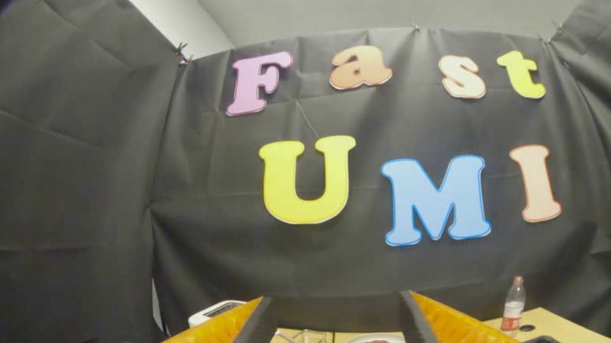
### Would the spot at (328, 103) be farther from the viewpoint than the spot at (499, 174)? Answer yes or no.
Yes.

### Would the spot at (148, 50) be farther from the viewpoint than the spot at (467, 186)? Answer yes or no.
Yes.

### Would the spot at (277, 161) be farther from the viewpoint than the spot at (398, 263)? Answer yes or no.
Yes.

